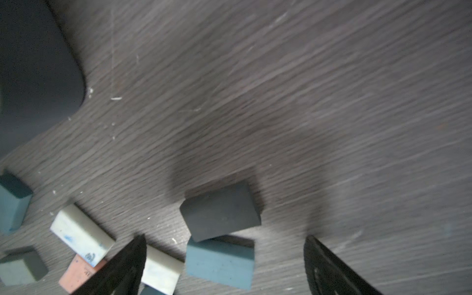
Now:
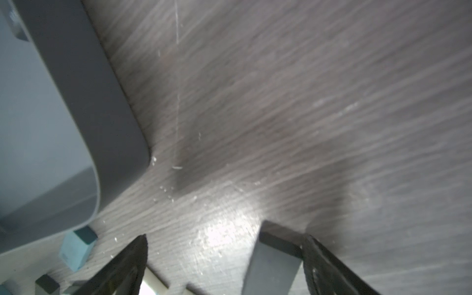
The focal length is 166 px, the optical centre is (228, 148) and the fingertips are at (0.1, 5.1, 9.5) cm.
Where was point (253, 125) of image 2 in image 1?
[191, 42]
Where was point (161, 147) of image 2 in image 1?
[97, 75]
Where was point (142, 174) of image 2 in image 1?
[78, 109]
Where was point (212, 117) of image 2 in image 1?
[149, 36]
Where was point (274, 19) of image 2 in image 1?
out of view
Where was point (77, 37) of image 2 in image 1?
out of view
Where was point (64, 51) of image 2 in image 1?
out of view
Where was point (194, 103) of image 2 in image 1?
[129, 20]
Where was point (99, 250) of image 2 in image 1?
[36, 208]
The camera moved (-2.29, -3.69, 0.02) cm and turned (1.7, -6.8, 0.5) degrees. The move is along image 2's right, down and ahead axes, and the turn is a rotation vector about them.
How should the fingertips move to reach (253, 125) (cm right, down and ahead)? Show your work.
In image 1: (191, 42)
Lens distortion: small
Corrected for the turn = (191, 42) rotated by (-1.7, 6.8, -0.5) degrees = (211, 51)
Disparity in y = 51 - 125 = -74 px
Pixels from centre = 51 - 148 = -97 px
Depth = (focal length × move down - pixels from centre × move ahead) / disparity = (166 × (-3.69) - (-97) × 0.02) / (-74) = (-612.54 - (-1.94)) / (-74) = -610.6 / (-74) = 8.3 cm
Right of the camera = (x - centre x) × depth / focal length = (253 - 228) × 8.3 / 166 = 1.3 cm
Down from the camera = (y - centre y) × depth / focal length = (125 - 148) × 8.3 / 166 = -1.2 cm
From the fingertips = (right, down, depth) - fingertips = (1.3, -1.2, 8.3) - (0.1, 5.1, 9.5) = (1.2, -6.3, -1.2) cm
Between the fingers? no
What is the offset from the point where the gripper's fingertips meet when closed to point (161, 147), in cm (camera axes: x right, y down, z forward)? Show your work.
In image 1: (97, 75)
Lens distortion: small
Corrected for the turn = (97, 75) rotated by (-1.7, 6.8, -0.5) degrees = (127, 87)
Disparity in y = 87 - 147 = -60 px
Pixels from centre = 87 - 148 = -61 px
Depth = (focal length × move down - pixels from centre × move ahead) / disparity = (166 × (-3.69) - (-61) × 0.02) / (-60) = (-612.54 - (-1.22)) / (-60) = -611.32 / (-60) = 10.2 cm
Right of the camera = (x - centre x) × depth / focal length = (161 - 228) × 10.2 / 166 = -4.1 cm
Down from the camera = (y - centre y) × depth / focal length = (147 - 148) × 10.2 / 166 = -0.1 cm
From the fingertips = (right, down, depth) - fingertips = (-4.1, -0.1, 10.2) - (0.1, 5.1, 9.5) = (-4.2, -5.2, 0.7) cm
Between the fingers? no
